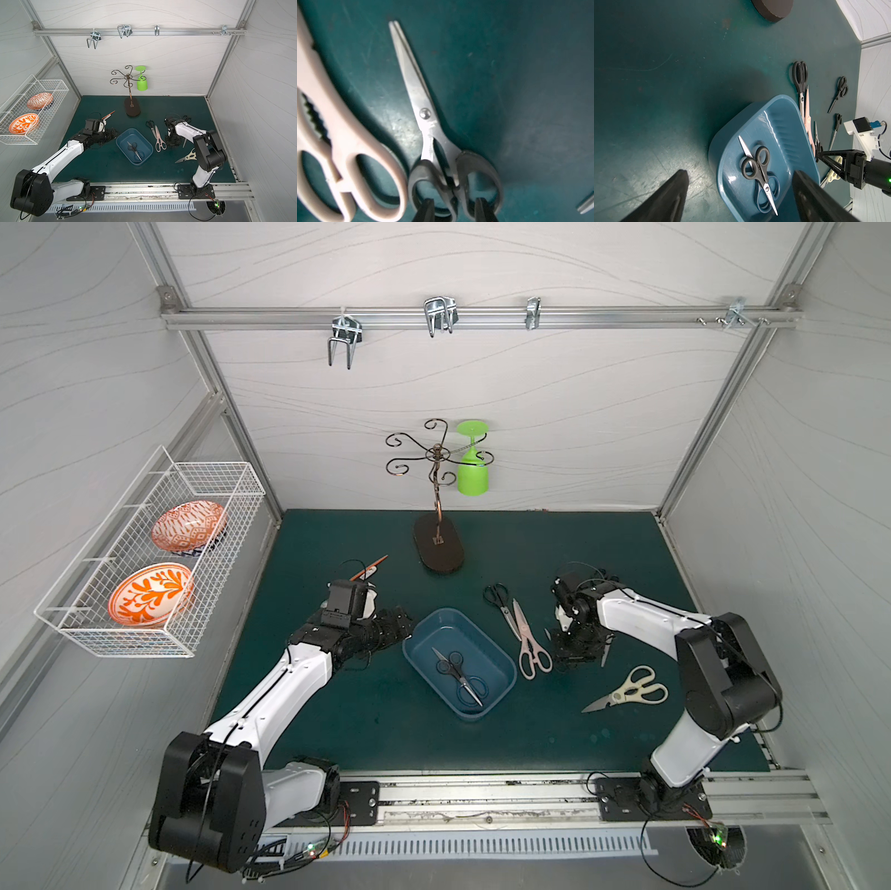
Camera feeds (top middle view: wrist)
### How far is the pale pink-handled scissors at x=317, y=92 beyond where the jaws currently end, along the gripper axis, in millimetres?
About 11 millimetres

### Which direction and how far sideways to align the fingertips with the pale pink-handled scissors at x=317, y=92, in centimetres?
Left by 6.6 centimetres

